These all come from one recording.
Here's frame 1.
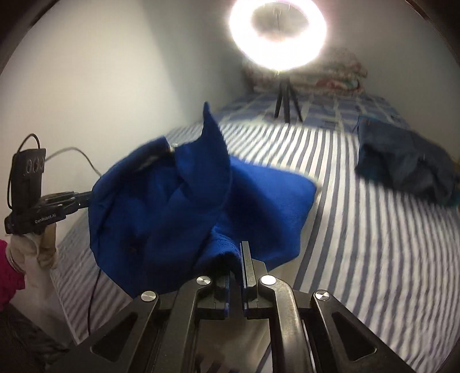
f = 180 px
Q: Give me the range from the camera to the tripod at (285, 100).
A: Estimated at 477 mm.
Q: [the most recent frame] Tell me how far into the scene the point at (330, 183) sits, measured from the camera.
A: The camera is 291 mm from the point at (330, 183).
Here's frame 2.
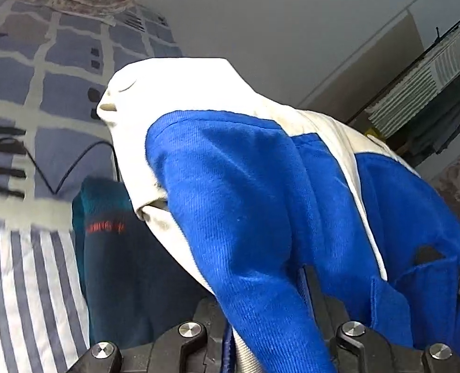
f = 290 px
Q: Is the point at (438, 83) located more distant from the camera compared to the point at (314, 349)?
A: Yes.
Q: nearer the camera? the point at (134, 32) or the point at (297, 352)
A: The point at (297, 352), it seems.
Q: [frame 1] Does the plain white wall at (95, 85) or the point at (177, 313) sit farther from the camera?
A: Looks like the plain white wall at (95, 85).
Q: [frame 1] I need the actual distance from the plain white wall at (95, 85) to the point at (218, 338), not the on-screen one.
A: The distance is about 676 mm.
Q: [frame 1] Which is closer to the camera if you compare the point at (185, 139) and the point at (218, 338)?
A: The point at (218, 338) is closest.
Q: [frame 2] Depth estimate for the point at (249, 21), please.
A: Roughly 1344 mm from the viewpoint.
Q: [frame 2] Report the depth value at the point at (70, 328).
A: It's roughly 198 mm from the lens.
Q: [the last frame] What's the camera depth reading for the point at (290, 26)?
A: 1448 mm from the camera.
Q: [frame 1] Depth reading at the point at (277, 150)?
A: Estimated at 412 mm.
